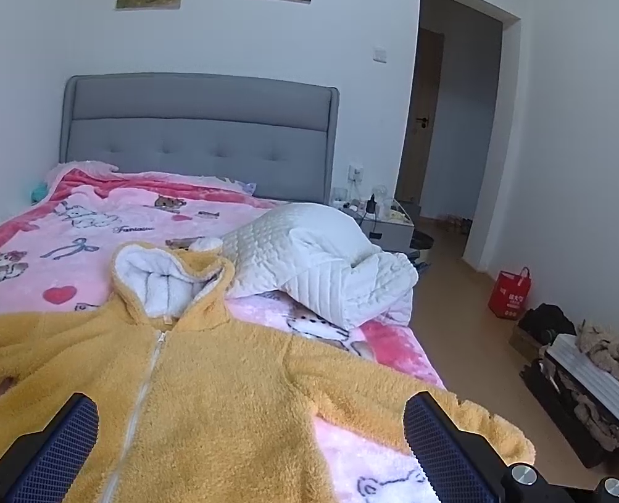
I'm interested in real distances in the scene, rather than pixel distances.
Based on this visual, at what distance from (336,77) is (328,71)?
56 millimetres

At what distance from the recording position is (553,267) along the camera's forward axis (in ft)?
6.37

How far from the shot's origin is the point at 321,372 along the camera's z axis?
1.994ft

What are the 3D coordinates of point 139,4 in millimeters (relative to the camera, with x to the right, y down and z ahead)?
(-892, -1472, 1702)

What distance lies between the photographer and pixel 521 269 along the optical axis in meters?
2.26

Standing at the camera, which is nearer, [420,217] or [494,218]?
[494,218]

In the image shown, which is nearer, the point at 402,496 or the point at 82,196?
the point at 402,496

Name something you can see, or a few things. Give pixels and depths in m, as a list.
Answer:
- red bag (509, 294): 2.090 m

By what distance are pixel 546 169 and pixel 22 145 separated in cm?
289.8

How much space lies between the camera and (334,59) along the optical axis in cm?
201.8

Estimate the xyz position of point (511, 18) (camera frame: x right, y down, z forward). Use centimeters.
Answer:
(150.4, -167.6, 205.8)

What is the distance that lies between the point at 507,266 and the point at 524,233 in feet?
0.93

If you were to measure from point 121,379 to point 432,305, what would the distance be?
6.258 feet

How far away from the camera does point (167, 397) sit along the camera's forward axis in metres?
0.48

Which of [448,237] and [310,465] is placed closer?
[310,465]

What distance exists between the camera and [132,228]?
1183 millimetres

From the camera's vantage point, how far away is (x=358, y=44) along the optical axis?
2.00m

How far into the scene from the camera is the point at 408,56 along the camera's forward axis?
206.3 centimetres
